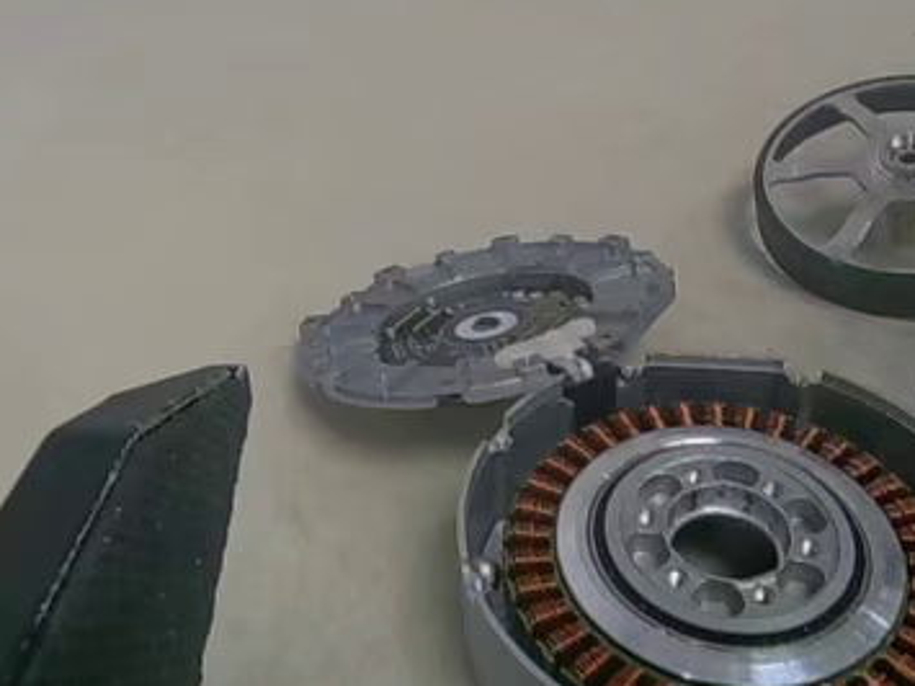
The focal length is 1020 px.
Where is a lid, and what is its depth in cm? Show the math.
Location: (516, 315)
Endpoints: (301, 368), (671, 275)
Apparent span = √((671 − 301)² + (368 − 275)²) = 382 px
Physical span ≈ 7.3 cm
Distance = focal length × physical span ÷ apparent span = 1020 × 7.3 ÷ 382 = 19.5 cm
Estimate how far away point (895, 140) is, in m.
0.226
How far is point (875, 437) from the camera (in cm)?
15.9
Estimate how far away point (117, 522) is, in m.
0.068
